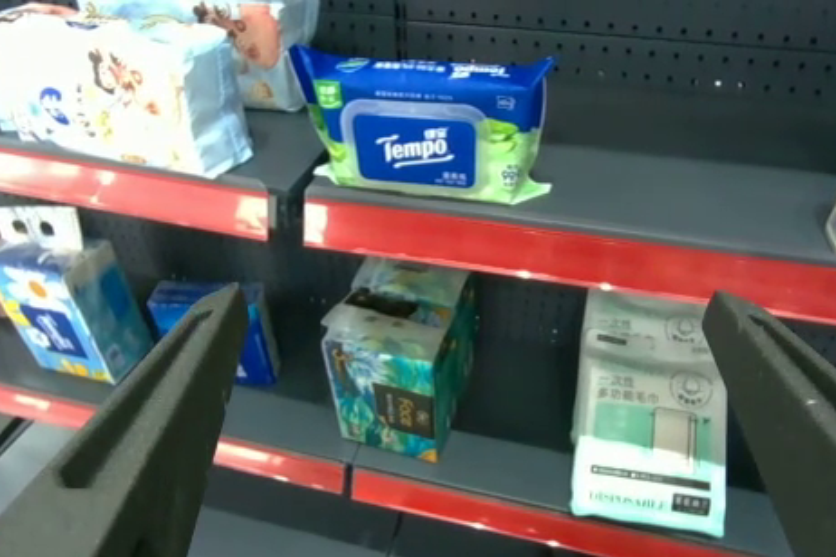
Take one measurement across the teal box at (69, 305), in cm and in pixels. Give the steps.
True size ≈ 15.5 cm
Endpoints: (21, 334), (123, 275)
Size in the image = √((123 − 21)² + (334 − 275)²) = 118 px
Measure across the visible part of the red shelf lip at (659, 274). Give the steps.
True size ≈ 3.7 cm
Endpoints: (657, 295), (664, 245)
Size in the image = √((664 − 657)² + (295 − 245)²) = 50 px
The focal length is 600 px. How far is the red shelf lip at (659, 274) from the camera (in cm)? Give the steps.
Distance = focal length × true size / size in the image = 600 × 3.7 / 50 = 44.4 cm
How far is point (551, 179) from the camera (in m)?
0.502
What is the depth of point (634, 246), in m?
0.440
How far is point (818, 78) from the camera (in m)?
0.597
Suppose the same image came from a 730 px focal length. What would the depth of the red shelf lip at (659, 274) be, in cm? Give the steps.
Distance = focal length × true size / size in the image = 730 × 3.7 / 50 = 54.0 cm
